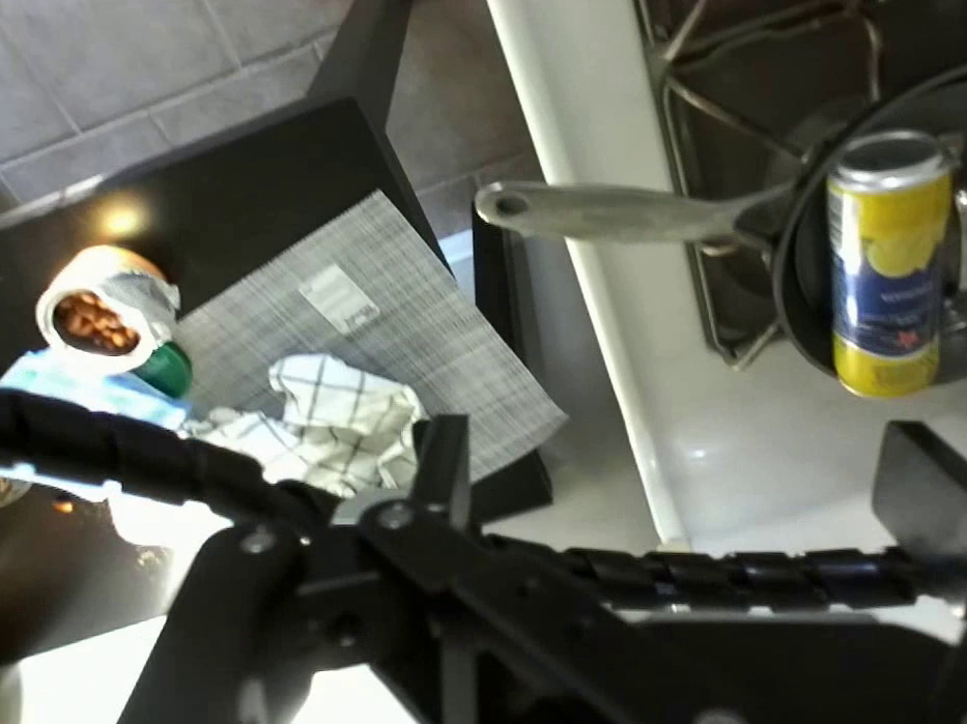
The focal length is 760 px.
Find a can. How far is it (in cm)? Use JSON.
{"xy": [889, 181], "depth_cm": 36.0}
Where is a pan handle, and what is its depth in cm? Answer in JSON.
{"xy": [580, 212], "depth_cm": 35.1}
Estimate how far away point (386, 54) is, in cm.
82.8
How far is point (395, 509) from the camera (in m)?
0.116
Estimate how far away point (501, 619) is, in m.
0.086
